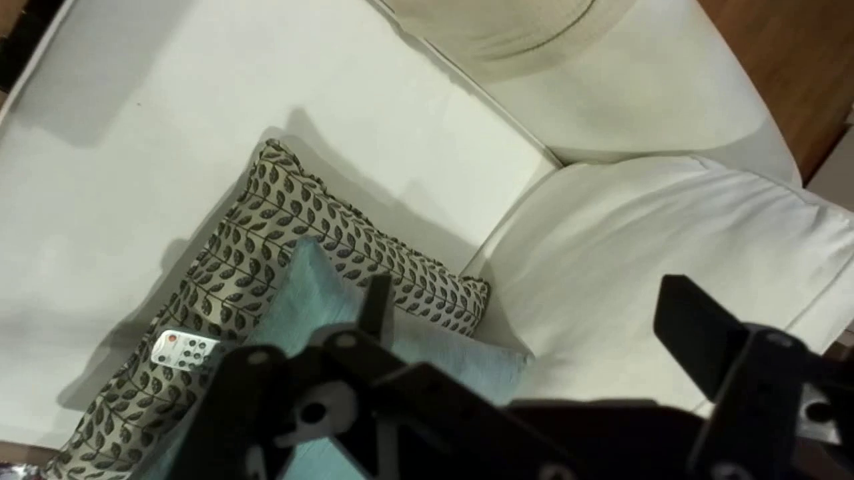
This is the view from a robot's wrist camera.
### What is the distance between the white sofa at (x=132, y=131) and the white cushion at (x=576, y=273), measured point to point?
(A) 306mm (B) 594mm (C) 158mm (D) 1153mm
B

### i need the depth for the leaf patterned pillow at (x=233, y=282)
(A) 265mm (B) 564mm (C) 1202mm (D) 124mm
B

